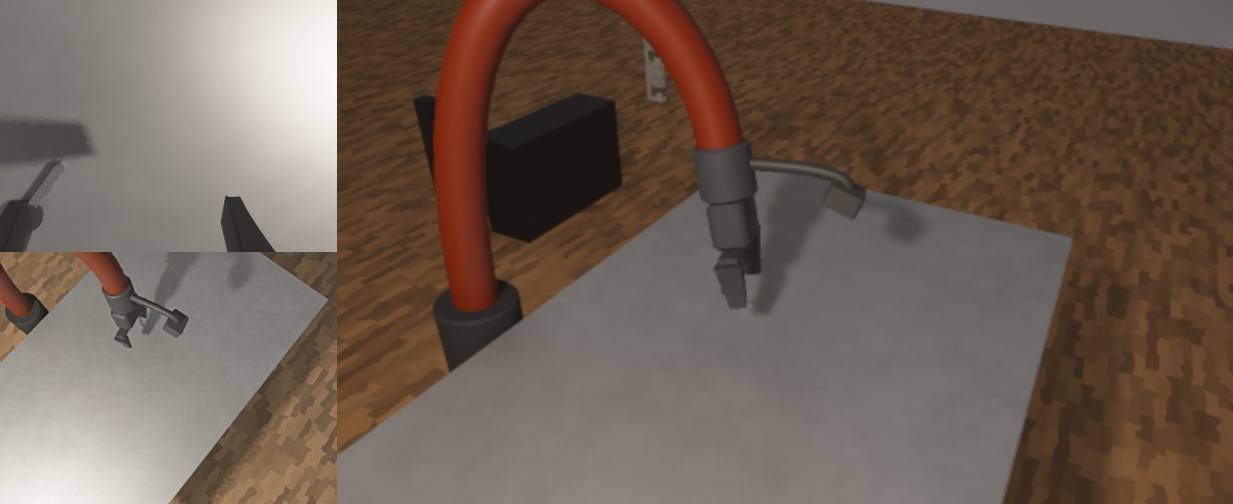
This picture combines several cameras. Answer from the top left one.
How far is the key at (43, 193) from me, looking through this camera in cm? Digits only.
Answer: 17.0
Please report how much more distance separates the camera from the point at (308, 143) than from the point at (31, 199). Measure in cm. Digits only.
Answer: 2.8
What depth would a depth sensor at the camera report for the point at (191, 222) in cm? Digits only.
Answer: 20.6
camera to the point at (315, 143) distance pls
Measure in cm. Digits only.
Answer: 19.9
